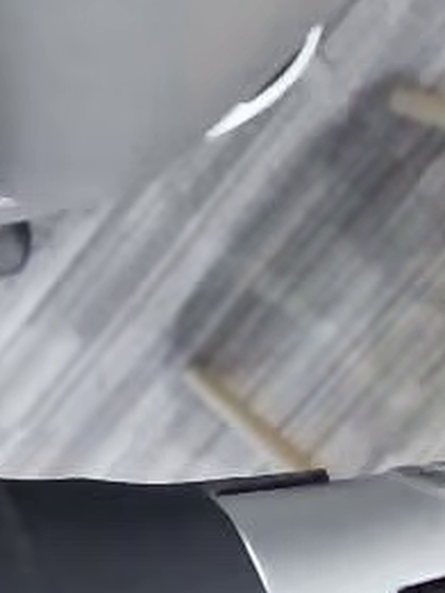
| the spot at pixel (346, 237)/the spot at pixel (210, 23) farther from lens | the spot at pixel (346, 237) |
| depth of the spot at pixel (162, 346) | 74.2 centimeters |
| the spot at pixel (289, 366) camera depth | 82.7 centimeters |
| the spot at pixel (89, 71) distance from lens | 11.6 centimeters |
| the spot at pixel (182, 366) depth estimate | 76.1 centimeters |
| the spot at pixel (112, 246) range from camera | 68.2 centimeters |
